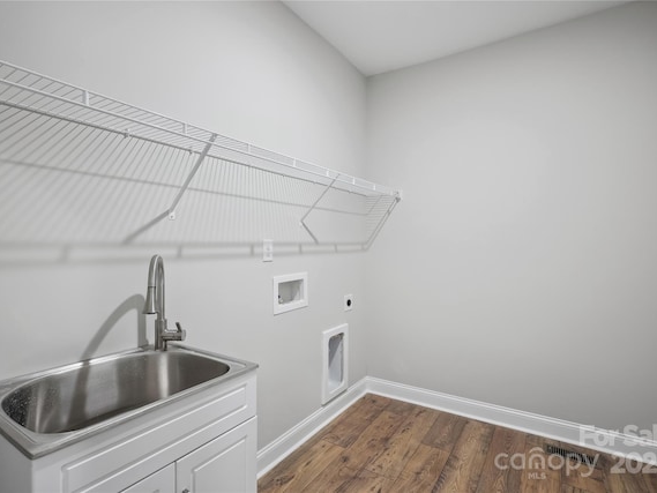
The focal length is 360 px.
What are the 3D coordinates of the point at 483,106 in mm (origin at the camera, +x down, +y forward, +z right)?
(-1011, 2576, 1120)

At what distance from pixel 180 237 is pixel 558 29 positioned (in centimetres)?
267

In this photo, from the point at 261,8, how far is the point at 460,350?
8.58 feet

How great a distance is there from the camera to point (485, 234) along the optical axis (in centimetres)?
257

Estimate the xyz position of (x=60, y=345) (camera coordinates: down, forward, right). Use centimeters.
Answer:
(34, 121, -91)

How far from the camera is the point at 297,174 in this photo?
2235 mm

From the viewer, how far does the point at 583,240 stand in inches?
88.8

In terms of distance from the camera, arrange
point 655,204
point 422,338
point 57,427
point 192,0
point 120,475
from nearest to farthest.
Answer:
point 120,475 < point 57,427 < point 192,0 < point 655,204 < point 422,338

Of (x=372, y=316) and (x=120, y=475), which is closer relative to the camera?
(x=120, y=475)

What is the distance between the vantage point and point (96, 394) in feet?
4.13

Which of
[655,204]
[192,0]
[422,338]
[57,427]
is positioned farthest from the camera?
[422,338]

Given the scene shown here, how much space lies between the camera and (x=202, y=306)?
5.54 feet

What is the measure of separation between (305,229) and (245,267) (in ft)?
1.88

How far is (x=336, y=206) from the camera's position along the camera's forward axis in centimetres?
267

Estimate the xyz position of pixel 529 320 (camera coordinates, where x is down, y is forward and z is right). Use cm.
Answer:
(51, 244, 138)

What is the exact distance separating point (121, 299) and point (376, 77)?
104 inches

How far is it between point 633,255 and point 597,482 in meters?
1.29

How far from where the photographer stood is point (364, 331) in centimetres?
308

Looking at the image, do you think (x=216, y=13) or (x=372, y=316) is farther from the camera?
(x=372, y=316)

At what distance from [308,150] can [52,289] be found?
163cm

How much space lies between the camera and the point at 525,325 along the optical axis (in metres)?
2.45

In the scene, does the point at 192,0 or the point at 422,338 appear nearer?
the point at 192,0

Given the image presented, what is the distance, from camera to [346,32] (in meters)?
2.46
